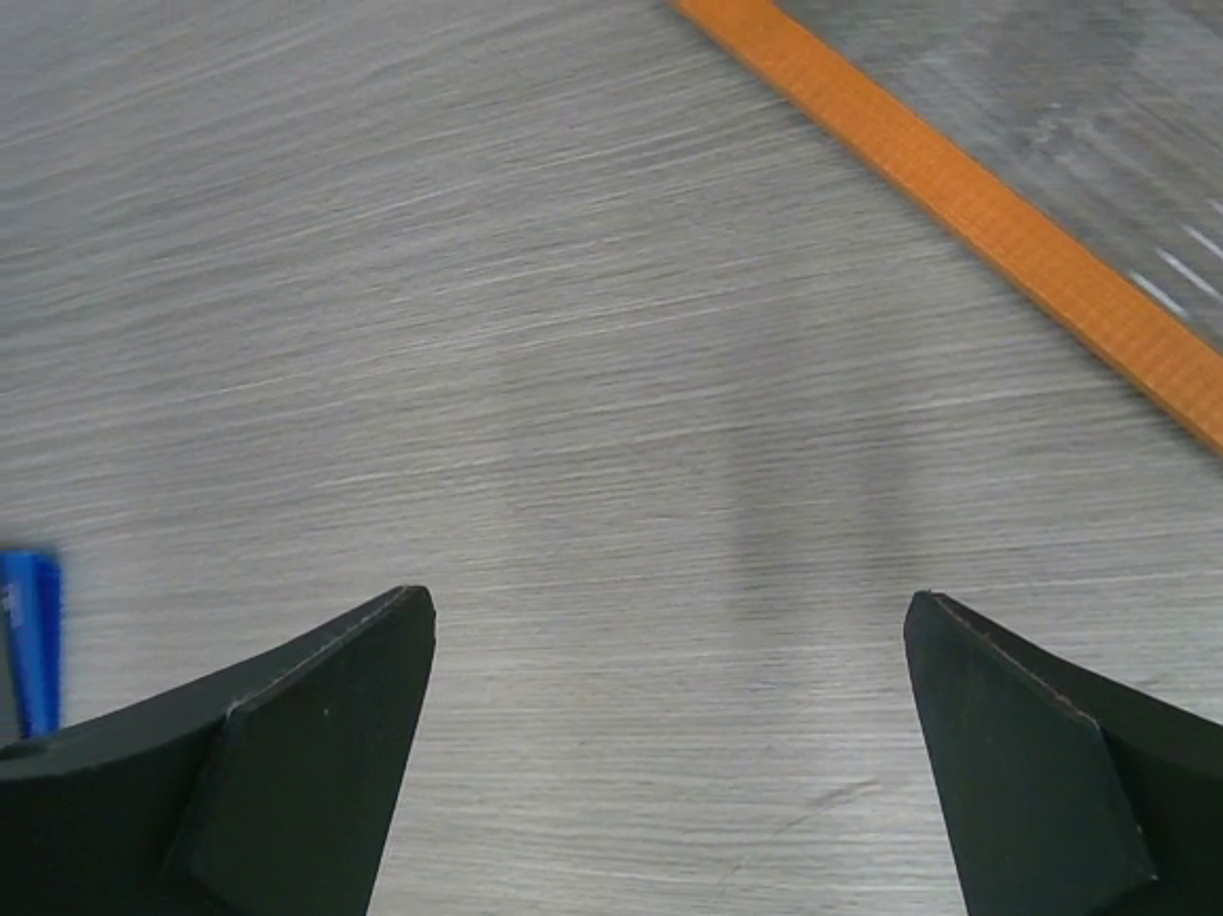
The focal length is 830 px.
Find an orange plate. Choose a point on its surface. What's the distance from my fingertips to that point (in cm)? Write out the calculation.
Where the fingertips would meet: at (664, 607), depth ≈ 14.9 cm
Orange plate: at (1219, 402), depth ≈ 24.1 cm
Forward = object depth − fingertip depth = 24.1 − 14.9 = 9.2 cm
Right of the fingertips ≈ 16.1 cm
Down from the fingertips ≈ -4.8 cm
Total distance = √(forward² + right² + down²) = √(9.2² + 16.1² + (-4.8)²) = 19.2 cm
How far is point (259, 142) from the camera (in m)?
0.390
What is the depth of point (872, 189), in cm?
29.6
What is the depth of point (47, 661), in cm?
42.2
